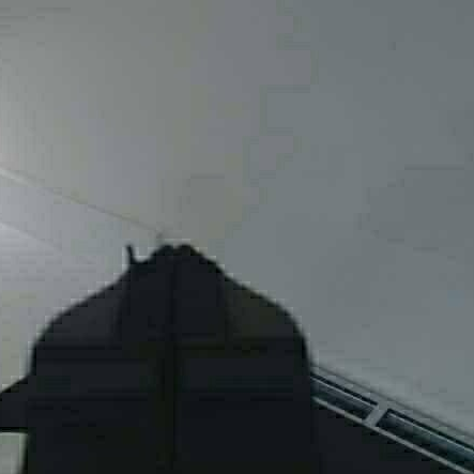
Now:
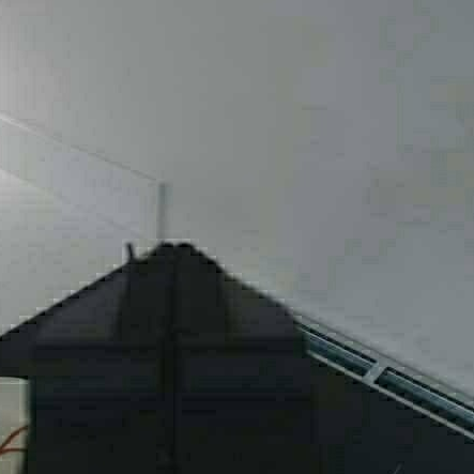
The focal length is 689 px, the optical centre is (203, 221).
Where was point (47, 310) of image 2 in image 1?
hidden
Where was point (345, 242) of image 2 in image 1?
[342, 285]
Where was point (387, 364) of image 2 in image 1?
[388, 406]
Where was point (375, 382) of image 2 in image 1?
[376, 425]
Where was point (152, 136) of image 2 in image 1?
[148, 185]
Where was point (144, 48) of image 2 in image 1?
[137, 100]
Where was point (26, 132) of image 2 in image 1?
[23, 184]
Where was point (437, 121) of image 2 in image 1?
[426, 164]
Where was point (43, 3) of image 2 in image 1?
[37, 59]
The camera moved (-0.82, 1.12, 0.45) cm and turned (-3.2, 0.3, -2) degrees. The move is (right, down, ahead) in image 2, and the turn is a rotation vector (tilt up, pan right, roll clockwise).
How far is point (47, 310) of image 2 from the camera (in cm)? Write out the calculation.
In image 1: hidden, so can't triangulate
Depth by eye ≈ 83.4 cm
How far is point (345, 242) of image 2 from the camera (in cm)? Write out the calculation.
In image 1: (342, 285)
Lens distortion: small
Without the rotation = (342, 285) rotated by (3.2, -0.3, 2) degrees = (336, 251)
Disparity in x = 336 - 345 = -9 px, too small to triangulate
Depth by eye ≈ 78.3 cm
